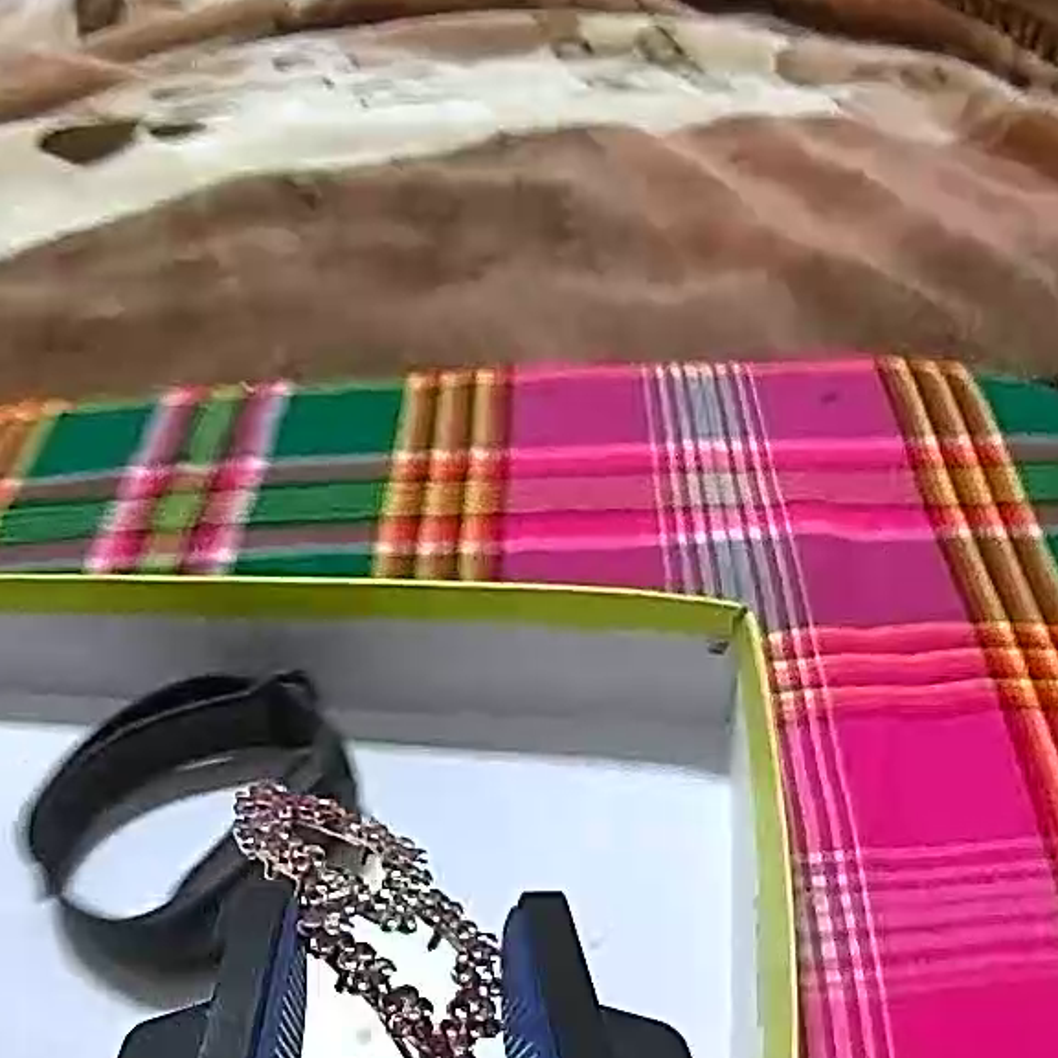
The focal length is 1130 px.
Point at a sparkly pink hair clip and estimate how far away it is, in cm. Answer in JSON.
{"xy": [357, 873], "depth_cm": 14.1}
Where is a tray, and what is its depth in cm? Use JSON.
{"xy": [219, 597], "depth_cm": 23.1}
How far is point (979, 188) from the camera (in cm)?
52.6
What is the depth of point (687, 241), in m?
0.506
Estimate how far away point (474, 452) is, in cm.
30.6
